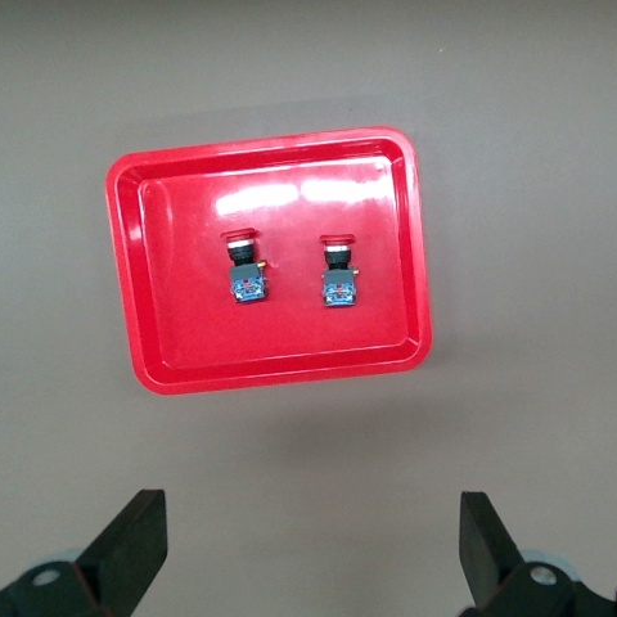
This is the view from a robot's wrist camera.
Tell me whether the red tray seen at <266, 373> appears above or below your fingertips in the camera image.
above
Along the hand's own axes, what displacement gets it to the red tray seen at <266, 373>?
left by 78 mm; down by 37 mm; forward by 384 mm
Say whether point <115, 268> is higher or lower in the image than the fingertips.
higher
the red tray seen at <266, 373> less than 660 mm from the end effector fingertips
yes
